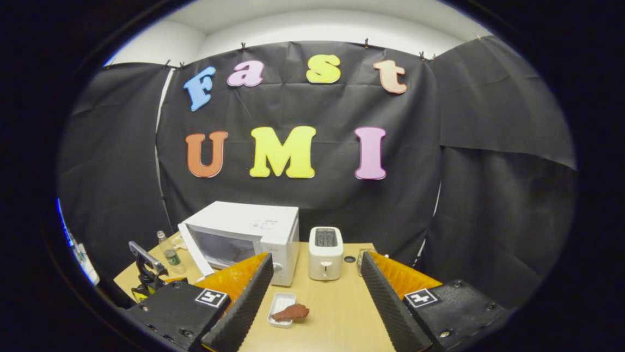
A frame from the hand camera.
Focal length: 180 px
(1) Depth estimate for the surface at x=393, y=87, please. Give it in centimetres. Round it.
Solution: 83 centimetres
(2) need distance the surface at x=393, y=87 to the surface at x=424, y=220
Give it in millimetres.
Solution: 933 millimetres
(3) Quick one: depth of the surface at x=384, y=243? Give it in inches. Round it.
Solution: 36 inches
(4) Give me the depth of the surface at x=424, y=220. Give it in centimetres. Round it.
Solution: 88 centimetres
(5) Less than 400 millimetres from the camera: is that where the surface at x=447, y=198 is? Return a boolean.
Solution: false
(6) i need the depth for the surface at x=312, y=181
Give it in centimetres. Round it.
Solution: 94 centimetres
